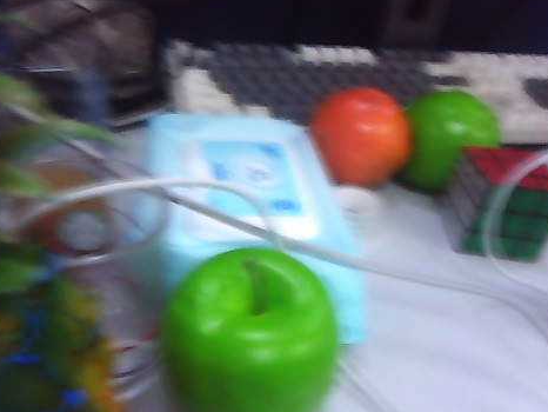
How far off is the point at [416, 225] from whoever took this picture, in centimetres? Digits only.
38.2
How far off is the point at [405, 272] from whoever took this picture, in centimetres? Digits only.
33.3
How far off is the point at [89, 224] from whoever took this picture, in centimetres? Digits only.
26.1
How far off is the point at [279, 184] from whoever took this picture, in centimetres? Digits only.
32.4
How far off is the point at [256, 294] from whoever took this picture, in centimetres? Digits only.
21.4
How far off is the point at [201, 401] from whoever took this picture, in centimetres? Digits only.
19.7
